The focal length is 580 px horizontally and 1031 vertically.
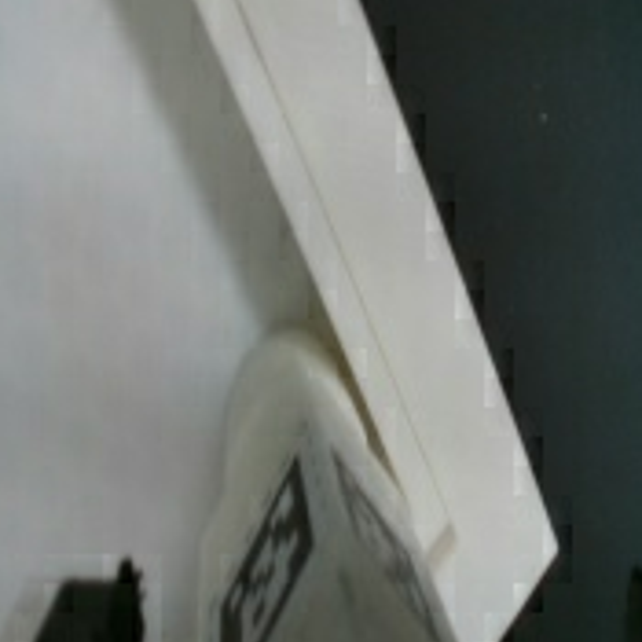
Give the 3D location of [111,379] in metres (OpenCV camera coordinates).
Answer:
(-0.052, 0.008, 0.146)

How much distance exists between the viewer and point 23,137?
0.448ft

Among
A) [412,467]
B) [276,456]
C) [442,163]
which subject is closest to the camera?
[276,456]

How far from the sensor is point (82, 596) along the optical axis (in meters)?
0.079

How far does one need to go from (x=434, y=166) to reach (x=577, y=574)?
8.8cm

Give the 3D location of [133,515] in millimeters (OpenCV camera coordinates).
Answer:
(-48, 28, 151)

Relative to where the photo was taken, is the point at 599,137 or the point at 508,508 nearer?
the point at 508,508

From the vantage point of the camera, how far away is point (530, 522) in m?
0.142

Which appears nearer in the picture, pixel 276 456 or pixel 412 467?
pixel 276 456

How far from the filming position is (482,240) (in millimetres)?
161

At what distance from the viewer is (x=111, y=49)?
138mm

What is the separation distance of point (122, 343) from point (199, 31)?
1.85 inches

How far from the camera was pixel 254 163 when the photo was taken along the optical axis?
0.146 m

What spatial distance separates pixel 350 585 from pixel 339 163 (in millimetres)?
64

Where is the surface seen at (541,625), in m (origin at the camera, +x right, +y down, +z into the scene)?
(0.069, 0.054, 0.180)

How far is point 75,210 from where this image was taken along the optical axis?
0.460ft

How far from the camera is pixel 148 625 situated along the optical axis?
15.6cm

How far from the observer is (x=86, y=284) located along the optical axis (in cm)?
14.3

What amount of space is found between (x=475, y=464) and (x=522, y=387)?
0.129 feet

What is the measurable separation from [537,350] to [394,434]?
5.9 centimetres

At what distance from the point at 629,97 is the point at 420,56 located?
64mm

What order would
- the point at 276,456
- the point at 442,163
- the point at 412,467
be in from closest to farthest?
the point at 276,456
the point at 412,467
the point at 442,163

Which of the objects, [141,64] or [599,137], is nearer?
[141,64]
